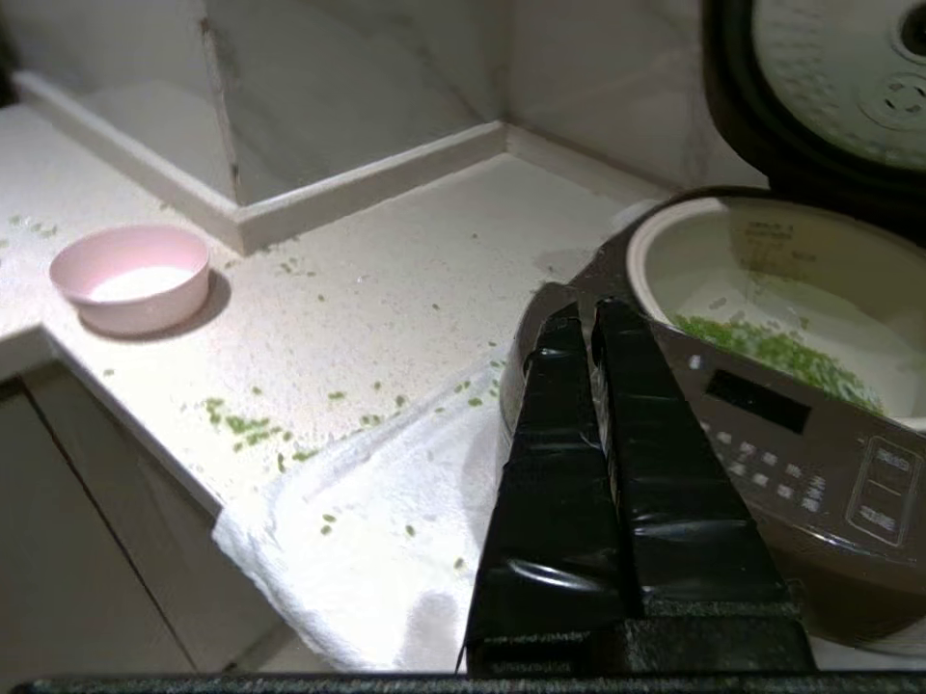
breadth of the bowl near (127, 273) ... 0.119 m
